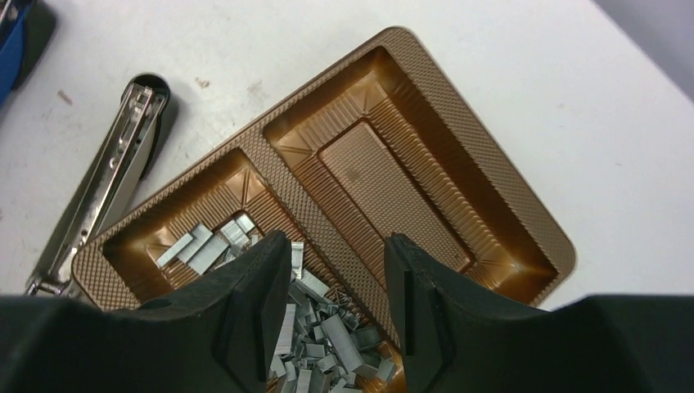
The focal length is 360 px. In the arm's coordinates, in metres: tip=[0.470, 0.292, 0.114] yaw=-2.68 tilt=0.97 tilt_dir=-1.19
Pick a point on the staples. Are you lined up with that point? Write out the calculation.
Staples: at (323, 327)
Going straight down, the gripper lands at: (326, 236)
Gap right in the picture ≈ 0.000 m
Gap up in the picture ≈ -0.060 m
Picture right, in the arm's axes = (cos(yaw), sin(yaw)) = (cos(-2.68), sin(-2.68)) = (-0.895, -0.445)
Picture up, in the arm's axes = (-sin(yaw), cos(yaw)) = (0.445, -0.895)
Move = gap right × picture right + gap up × picture up = 0.000 × (-0.895, -0.445) + (-0.060) × (0.445, -0.895) = (-0.027, 0.054) m
Target = tip + move = (0.470, 0.292) + (-0.027, 0.054) = (0.443, 0.346) m
Length of the move = √((-0.027)² + 0.054²) = 0.060 m
Lined up (within 0.02 m)? 0.060 ≥ 0.02, so no
